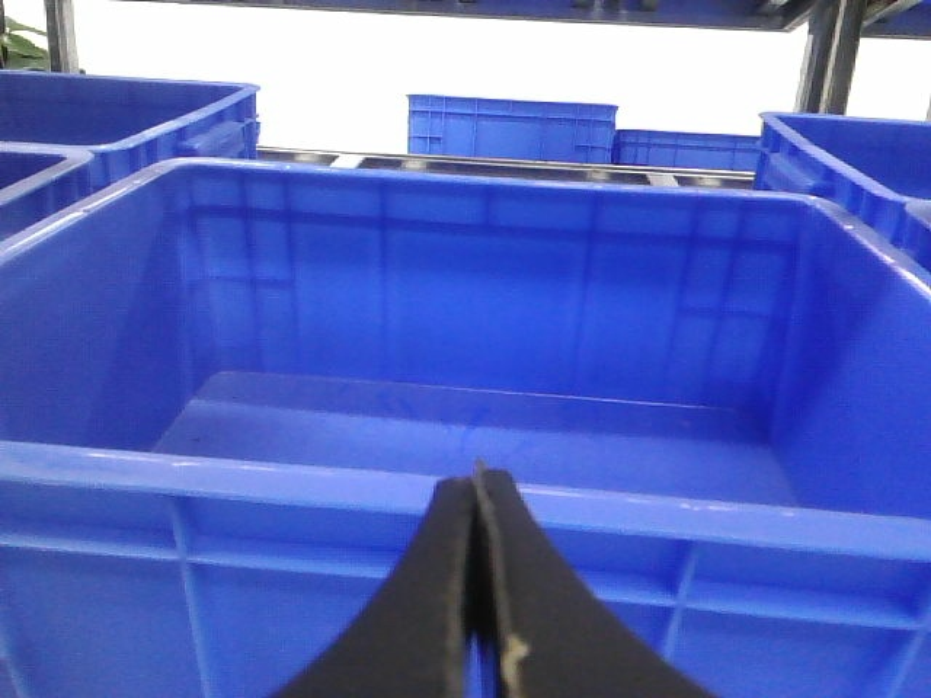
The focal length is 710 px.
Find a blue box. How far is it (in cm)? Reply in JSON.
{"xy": [189, 122], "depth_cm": 60.5}
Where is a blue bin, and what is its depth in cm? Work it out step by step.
Location: (563, 131)
Endpoints: (409, 123), (612, 134)
Apparent size = √((612 - 409)² + (134 - 123)²) = 203 px
Physical size ≈ 41.5 cm
Distance = focal length · physical size / apparent size = 710 · 41.5 / 203 = 145.1 cm
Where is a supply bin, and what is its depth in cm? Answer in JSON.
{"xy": [44, 178], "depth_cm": 42.8}
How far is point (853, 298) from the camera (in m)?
0.390
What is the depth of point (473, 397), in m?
0.520
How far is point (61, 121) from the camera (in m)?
0.802
